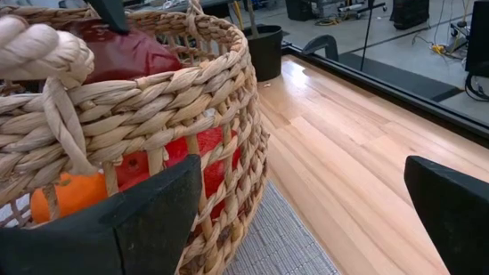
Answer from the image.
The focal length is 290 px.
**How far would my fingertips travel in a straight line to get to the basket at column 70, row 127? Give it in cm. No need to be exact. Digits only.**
9

